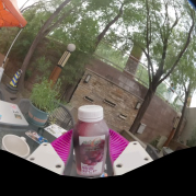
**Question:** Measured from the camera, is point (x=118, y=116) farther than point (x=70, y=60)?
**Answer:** yes

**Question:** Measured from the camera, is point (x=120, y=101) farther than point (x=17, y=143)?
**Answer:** yes

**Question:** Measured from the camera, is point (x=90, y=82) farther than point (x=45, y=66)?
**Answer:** yes

